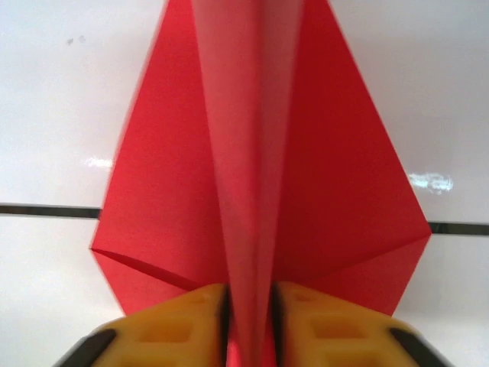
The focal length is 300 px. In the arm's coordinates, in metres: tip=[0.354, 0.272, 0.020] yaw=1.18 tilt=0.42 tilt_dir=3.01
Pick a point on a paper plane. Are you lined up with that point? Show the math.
Paper plane: at (252, 153)
Where the gripper would land: (250, 298)
Offset right in the picture ≈ 0.002 m
Offset up in the picture ≈ 0.044 m
Picture right, in the arm's axes = (cos(yaw), sin(yaw)) = (cos(1.18), sin(1.18)) = (0.381, 0.925)
Picture up, in the arm's axes = (-sin(yaw), cos(yaw)) = (-0.925, 0.381)
Move = offset right * picture right + offset up * picture up = 0.002 * (0.381, 0.925) + 0.044 * (-0.925, 0.381) = (-0.040, 0.019) m
Goal = tip + move = (0.354, 0.272) + (-0.040, 0.019) = (0.314, 0.291) m
Distance to move = sqrt((-0.040)^2 + 0.019^2) = 0.044 m
Lined up (within 0.02 m)? 0.044 >= 0.02, so no
